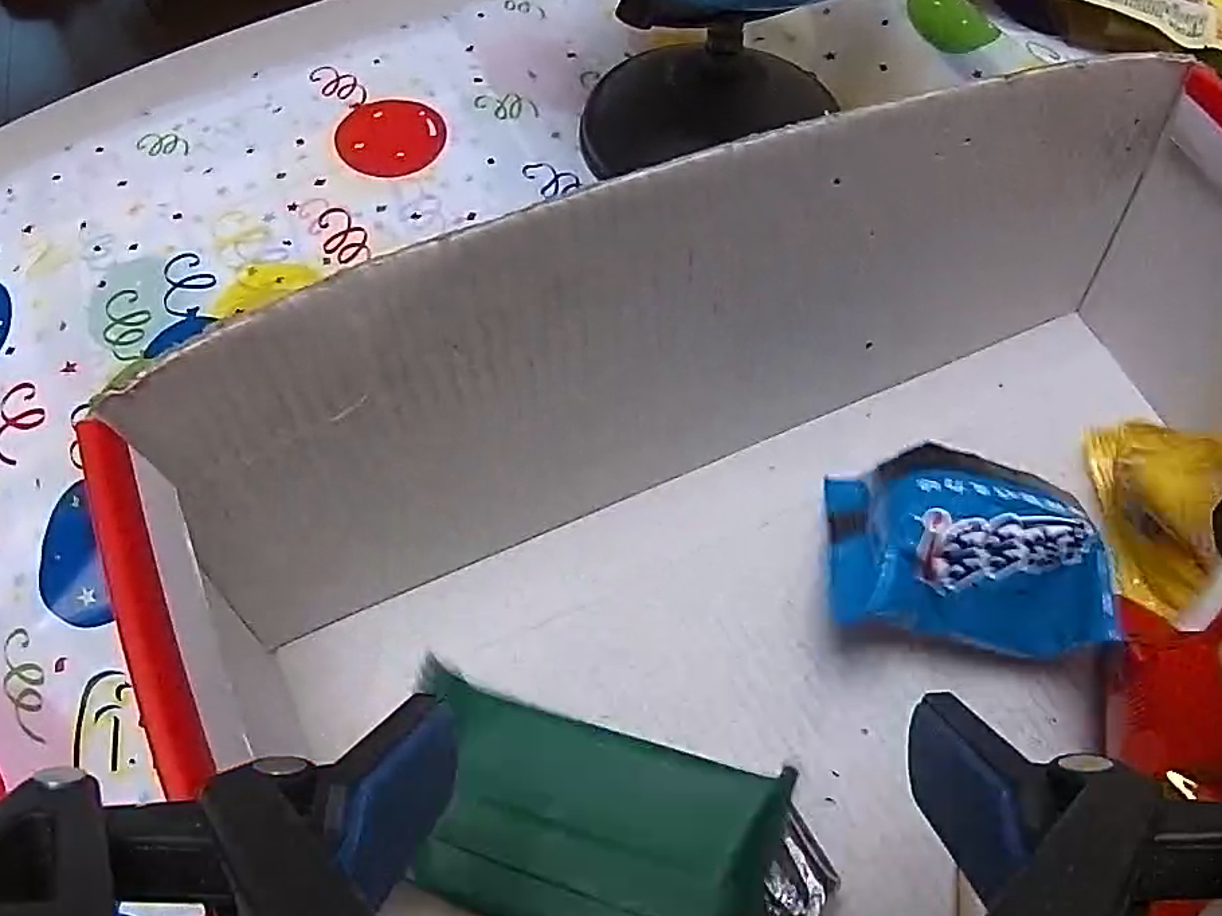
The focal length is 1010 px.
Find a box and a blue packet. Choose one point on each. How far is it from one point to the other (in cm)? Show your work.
Box: pixel (541, 446), depth ~ 23.6 cm
Blue packet: pixel (951, 543), depth ~ 22.6 cm
Gap in the image plane ~ 9.8 cm
Depth gap = 23.6 - 22.6 = 1.0 cm
Total distance = sqrt(gap in the image plane**2 + depth gap**2) = sqrt(9.8**2 + 1.0**2) = 9.9 cm
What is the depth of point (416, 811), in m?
0.12
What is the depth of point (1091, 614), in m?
0.22
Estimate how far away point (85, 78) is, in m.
1.52
